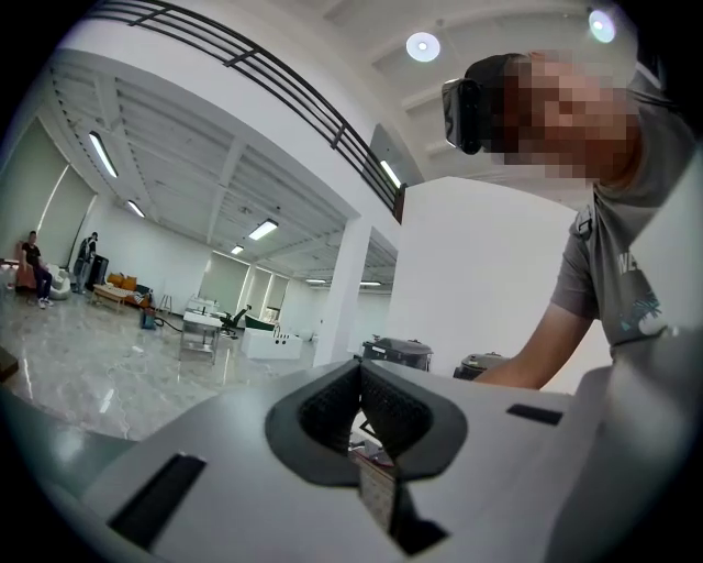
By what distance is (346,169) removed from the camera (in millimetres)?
1623

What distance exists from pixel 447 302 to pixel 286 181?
2525 mm

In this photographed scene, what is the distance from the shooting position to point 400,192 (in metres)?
2.951

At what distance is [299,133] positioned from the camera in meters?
1.168

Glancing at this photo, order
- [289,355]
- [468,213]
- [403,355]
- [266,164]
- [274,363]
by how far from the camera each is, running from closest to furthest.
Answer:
[403,355] → [266,164] → [468,213] → [274,363] → [289,355]

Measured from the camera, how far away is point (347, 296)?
1.698 m

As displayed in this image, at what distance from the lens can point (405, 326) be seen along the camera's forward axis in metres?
2.178

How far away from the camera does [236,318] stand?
4872 millimetres

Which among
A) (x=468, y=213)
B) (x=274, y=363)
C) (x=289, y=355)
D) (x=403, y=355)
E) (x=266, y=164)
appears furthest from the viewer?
(x=289, y=355)

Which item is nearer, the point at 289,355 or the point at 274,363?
the point at 274,363

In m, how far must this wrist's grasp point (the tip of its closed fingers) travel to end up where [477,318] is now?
2.131

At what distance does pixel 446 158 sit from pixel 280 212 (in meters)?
5.245

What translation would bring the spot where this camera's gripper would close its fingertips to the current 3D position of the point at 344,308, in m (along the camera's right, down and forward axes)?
(-0.097, 0.221, 1.552)

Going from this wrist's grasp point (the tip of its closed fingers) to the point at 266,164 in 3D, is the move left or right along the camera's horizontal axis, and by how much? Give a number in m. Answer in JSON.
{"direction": "left", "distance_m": 0.994}

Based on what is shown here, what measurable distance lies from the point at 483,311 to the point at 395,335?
45.99 inches

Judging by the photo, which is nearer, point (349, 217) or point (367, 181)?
point (349, 217)

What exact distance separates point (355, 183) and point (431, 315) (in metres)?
1.862

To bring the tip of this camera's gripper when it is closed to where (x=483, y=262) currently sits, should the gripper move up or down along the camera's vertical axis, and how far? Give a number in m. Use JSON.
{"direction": "up", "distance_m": 0.291}

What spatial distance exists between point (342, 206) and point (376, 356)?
1561mm

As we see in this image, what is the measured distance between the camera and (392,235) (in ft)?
7.854

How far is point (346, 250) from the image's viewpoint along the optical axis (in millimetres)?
1835

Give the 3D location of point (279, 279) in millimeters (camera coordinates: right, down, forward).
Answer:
(-2732, -57, 5872)

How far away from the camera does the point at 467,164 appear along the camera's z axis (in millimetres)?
4026

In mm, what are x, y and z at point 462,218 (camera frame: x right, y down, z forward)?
(1568, -903, 2042)

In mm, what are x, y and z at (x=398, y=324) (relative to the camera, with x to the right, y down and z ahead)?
(633, 614, 2256)

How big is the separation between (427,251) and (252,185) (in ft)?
8.741
